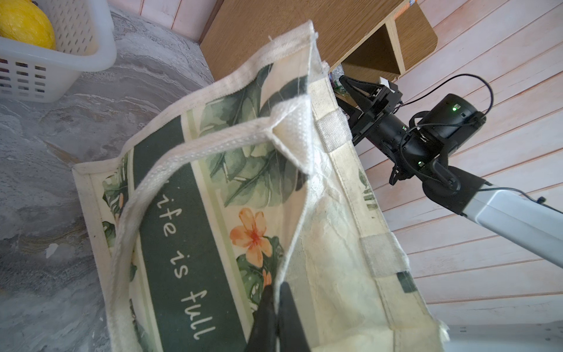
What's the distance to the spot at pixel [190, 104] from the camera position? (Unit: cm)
14.1
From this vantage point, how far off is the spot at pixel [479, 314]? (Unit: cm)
54.0
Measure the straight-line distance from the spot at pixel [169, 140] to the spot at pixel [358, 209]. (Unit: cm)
21.6
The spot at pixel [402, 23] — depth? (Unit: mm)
486
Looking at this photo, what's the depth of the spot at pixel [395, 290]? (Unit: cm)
20.1
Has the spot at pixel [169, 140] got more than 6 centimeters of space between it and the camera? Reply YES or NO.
YES
